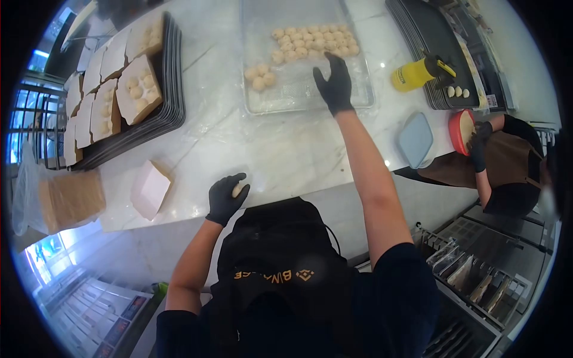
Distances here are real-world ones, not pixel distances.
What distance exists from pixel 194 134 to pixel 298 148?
1.035ft

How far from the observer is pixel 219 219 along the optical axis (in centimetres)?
44.8

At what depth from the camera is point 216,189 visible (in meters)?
0.452

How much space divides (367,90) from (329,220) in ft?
3.506

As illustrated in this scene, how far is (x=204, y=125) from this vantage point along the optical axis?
48.7cm

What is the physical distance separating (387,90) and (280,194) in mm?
498

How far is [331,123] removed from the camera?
52.1cm

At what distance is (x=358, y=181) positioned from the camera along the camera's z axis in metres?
0.399

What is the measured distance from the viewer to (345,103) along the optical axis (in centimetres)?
39.4

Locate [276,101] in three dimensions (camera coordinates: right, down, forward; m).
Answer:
(-0.030, -0.208, 0.485)

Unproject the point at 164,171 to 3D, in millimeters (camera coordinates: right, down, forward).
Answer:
(-398, -13, 498)

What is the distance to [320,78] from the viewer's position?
38.6 cm

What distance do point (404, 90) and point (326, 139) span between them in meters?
0.376

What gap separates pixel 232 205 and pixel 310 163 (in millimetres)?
256

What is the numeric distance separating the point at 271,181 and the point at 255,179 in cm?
5.0

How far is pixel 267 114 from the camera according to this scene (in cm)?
49.7

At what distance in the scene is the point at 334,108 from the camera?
39.9cm

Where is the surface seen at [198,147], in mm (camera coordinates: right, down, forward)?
(-266, -83, 500)
